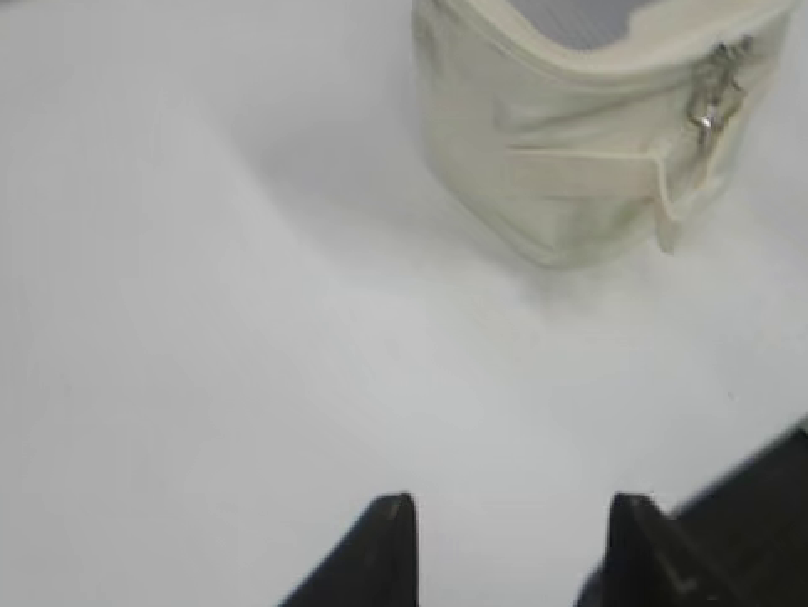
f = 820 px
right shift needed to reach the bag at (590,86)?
yes
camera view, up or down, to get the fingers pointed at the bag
up
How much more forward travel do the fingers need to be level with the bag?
approximately 27.7 cm
